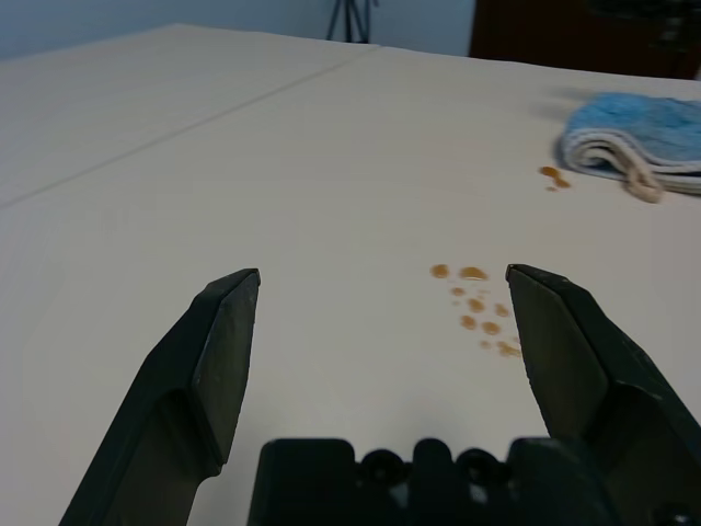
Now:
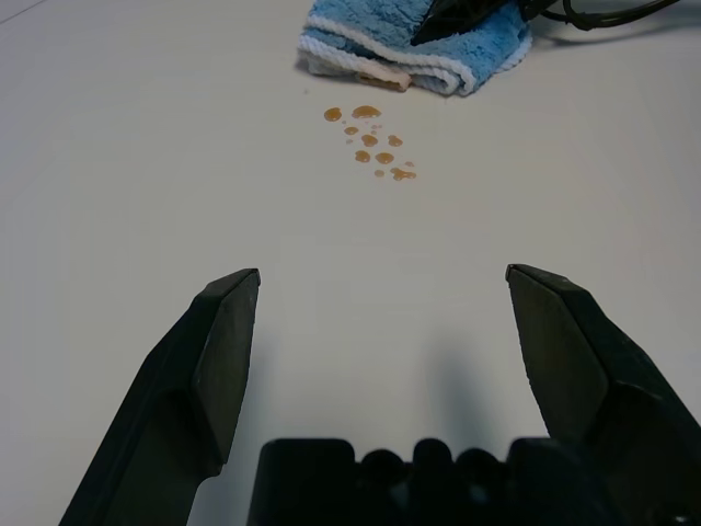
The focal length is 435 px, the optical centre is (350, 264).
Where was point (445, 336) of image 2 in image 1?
hidden
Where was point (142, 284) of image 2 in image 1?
[251, 383]
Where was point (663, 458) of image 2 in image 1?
on the gripper
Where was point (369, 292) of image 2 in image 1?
[459, 430]
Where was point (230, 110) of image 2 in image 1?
[343, 237]
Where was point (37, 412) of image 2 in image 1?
hidden
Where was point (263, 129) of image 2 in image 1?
[370, 258]
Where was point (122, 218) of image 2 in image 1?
hidden
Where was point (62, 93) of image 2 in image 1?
[208, 204]
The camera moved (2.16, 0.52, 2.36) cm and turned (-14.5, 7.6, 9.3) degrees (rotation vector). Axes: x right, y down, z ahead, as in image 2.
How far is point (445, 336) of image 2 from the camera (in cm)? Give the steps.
Same point in image 1: hidden, so can't triangulate
Depth by eye ≈ 18.0 cm
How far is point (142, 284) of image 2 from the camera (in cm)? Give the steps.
Same point in image 1: (251, 383)
Lens distortion: small
Without the rotation = (251, 383) rotated by (14.5, -7.6, -9.3) degrees = (205, 291)
Shift in x = 205 − 142 = 63 px
Pixels from centre = 205 − 350 = -145 px
Depth = (focal length × move right − pixels from centre × move ahead) ÷ shift = (435 × 2.16 − (-145) × 2.36) ÷ 63 = (939.6 − (-342.2)) ÷ 63 = 1281.8 ÷ 63 = 20.3 cm
